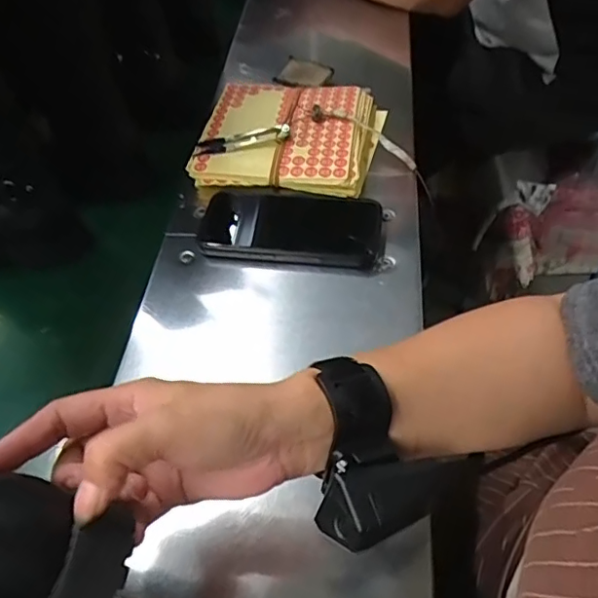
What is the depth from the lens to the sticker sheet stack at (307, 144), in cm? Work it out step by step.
Edges: (202, 131), (376, 142)
True size across the view ≈ 19.0 cm
Apparent size = √((376 − 202)² + (142 − 131)²) = 174 px
Focal length ≈ 560 px
Depth = focal length × true size / apparent size = 560 × 19.0 / 174 = 61.1 cm
